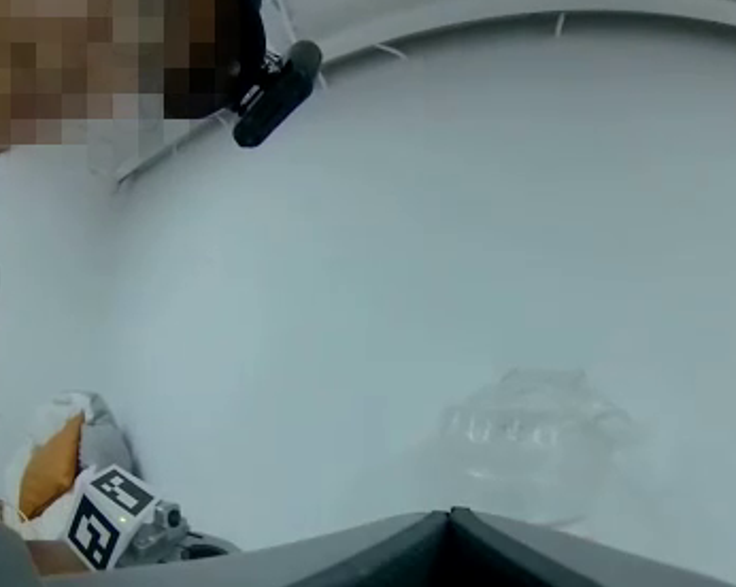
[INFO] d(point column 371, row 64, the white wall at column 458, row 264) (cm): 118.1
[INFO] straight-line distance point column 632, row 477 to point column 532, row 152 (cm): 93.8
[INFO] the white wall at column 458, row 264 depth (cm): 86.3
